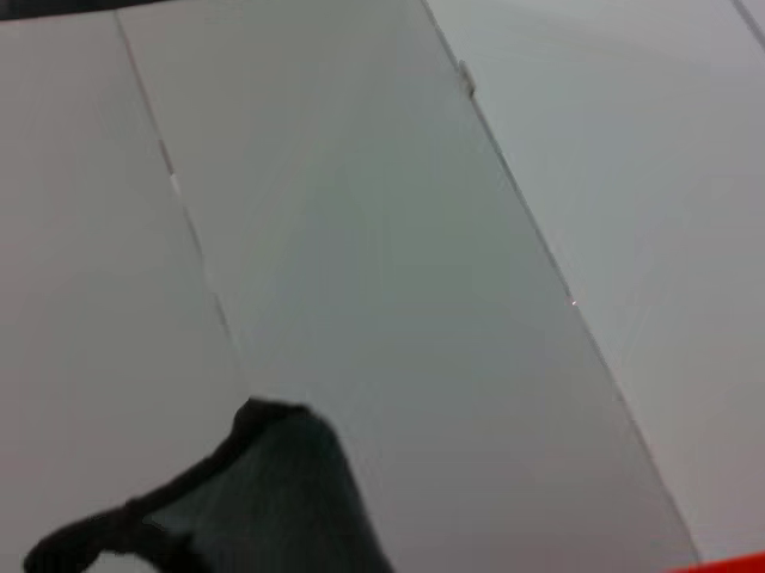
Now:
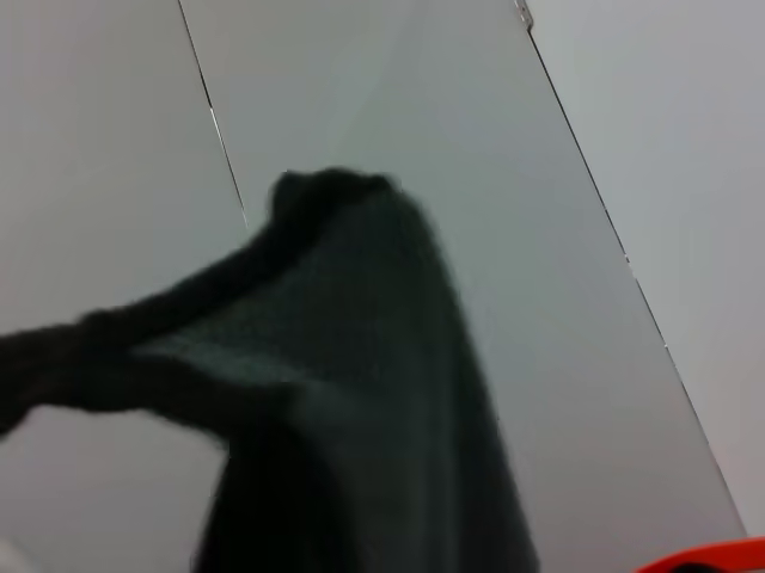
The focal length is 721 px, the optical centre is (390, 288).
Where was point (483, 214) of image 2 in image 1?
[440, 265]
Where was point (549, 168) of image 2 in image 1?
[500, 221]
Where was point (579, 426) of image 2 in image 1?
[539, 466]
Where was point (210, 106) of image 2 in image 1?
[171, 172]
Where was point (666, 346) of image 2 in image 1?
[617, 385]
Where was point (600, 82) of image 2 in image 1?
[542, 141]
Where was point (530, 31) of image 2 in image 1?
[472, 96]
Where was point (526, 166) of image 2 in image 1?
[478, 219]
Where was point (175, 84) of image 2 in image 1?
[139, 151]
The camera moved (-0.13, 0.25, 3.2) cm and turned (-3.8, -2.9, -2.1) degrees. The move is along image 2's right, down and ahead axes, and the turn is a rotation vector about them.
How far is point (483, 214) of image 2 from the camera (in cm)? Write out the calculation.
In image 1: (440, 265)
Lens distortion: small
Corrected for the turn = (440, 265) rotated by (3.8, 2.9, 2.1) degrees = (479, 219)
Shift in y = 219 - 214 = 5 px, too small to triangulate
Depth ≈ 78.9 cm
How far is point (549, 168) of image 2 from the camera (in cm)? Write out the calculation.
In image 1: (500, 221)
Lens distortion: small
Corrected for the turn = (500, 221) rotated by (3.8, 2.9, 2.1) degrees = (542, 176)
Shift in y = 176 - 168 = 8 px, too small to triangulate
Depth ≈ 82.7 cm
